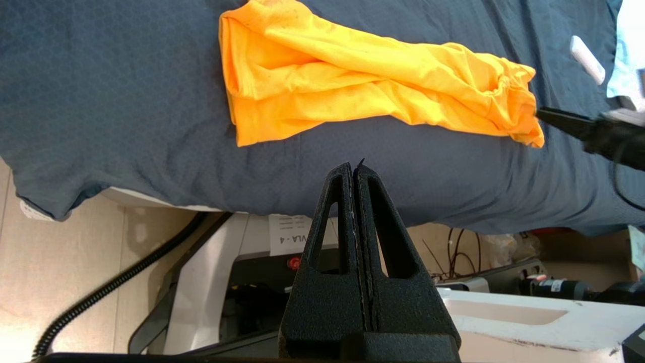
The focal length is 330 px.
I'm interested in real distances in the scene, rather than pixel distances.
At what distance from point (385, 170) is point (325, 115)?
0.131m

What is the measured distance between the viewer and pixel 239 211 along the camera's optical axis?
483 millimetres

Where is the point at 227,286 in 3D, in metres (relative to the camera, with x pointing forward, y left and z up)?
(0.605, 0.174, -0.187)

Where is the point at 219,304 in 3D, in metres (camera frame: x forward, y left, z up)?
(0.598, 0.186, -0.218)

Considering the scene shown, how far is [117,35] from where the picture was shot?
266 mm

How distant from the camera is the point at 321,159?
1.314ft

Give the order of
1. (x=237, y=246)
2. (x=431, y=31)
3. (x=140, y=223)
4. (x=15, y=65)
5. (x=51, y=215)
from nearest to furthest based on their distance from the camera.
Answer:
1. (x=15, y=65)
2. (x=51, y=215)
3. (x=431, y=31)
4. (x=237, y=246)
5. (x=140, y=223)

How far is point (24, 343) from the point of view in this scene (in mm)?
635

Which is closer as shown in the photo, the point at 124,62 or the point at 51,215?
the point at 124,62

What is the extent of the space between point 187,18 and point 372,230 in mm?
286

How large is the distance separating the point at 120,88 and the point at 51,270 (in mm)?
603

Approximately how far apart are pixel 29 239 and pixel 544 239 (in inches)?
66.42

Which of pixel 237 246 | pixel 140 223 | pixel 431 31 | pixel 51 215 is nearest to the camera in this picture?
pixel 51 215

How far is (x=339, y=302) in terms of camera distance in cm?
7.8

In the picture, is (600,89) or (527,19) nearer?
(527,19)

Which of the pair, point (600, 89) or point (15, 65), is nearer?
point (15, 65)

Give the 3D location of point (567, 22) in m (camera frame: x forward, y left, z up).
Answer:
(0.801, -0.608, 0.400)

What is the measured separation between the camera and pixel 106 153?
29.4 centimetres

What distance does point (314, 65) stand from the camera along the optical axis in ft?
1.110

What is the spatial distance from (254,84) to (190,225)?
593mm

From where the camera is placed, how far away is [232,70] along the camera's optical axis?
303 mm

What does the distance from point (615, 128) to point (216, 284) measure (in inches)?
25.20

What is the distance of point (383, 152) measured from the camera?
1.414 ft
